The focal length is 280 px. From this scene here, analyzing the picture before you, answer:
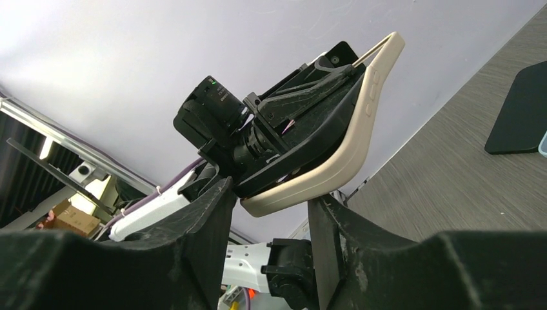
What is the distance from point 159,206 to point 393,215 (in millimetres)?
382

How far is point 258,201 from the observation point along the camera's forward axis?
0.436ft

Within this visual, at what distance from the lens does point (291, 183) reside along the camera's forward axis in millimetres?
117

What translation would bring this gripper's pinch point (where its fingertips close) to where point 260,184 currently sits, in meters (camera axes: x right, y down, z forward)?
(-0.004, -0.004, -0.018)

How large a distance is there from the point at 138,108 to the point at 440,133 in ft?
2.191

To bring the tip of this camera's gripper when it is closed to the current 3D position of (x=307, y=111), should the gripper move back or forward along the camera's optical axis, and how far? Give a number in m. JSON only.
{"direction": "forward", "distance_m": 0.039}

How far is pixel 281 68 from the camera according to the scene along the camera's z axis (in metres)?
0.618

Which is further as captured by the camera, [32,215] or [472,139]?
[32,215]

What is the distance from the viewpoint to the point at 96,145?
738 millimetres

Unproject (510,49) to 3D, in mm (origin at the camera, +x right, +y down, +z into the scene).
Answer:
(397, -180, 466)

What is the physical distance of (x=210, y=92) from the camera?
11.55 inches

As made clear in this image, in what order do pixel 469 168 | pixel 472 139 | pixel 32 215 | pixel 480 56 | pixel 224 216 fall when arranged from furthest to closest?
pixel 32 215, pixel 480 56, pixel 472 139, pixel 469 168, pixel 224 216

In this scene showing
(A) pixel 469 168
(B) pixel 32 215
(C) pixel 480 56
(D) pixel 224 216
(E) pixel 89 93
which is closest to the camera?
(D) pixel 224 216

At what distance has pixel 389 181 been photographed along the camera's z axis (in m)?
0.556

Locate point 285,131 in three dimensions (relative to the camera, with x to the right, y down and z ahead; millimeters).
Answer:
(8, -18, 207)

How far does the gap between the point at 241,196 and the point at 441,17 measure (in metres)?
0.610

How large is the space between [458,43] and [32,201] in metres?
4.529

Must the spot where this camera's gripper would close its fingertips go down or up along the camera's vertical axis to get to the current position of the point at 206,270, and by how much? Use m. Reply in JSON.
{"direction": "down", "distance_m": 0.020}

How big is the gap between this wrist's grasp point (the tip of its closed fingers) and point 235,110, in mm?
173

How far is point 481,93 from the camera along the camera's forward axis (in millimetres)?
467

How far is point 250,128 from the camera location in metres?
0.287

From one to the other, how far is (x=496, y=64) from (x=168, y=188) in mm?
576

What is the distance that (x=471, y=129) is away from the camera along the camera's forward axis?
0.441m

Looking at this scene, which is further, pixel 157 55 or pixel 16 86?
pixel 16 86

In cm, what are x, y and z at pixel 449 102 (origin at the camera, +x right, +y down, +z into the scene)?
(33.4, -10.3, 52.9)

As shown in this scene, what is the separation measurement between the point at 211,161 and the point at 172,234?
9.92 inches

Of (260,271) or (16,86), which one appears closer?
(260,271)
